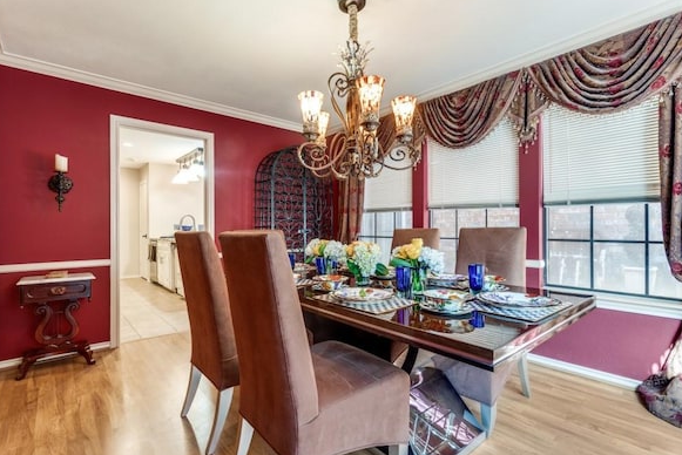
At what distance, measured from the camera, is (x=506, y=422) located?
1939mm

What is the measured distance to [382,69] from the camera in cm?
298

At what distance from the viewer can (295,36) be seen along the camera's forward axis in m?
2.43

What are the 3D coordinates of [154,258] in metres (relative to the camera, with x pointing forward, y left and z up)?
(6.08, 3.45, -0.57)

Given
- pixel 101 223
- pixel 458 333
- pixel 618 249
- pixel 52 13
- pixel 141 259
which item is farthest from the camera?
pixel 141 259

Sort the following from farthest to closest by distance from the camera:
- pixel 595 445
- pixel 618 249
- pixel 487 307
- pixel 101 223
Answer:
pixel 101 223 > pixel 618 249 > pixel 595 445 > pixel 487 307

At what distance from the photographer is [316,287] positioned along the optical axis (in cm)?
183

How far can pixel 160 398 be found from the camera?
2.16m

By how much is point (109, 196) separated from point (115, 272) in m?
0.71

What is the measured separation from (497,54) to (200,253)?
105 inches

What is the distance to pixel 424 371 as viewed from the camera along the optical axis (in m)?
1.95

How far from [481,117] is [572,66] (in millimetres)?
700

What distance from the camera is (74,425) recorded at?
1830 mm

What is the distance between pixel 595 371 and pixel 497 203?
1.45 m

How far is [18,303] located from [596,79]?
4645 millimetres

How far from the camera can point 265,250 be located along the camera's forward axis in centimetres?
106

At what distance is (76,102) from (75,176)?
657mm

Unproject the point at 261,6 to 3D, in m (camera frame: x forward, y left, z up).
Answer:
(2.08, 0.50, 1.38)

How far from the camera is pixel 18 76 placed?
264 centimetres

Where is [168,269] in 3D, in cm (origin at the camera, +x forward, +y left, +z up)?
(542, 284, -68)

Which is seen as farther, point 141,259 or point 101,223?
point 141,259

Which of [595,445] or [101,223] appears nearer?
[595,445]

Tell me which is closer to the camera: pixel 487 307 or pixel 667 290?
pixel 487 307
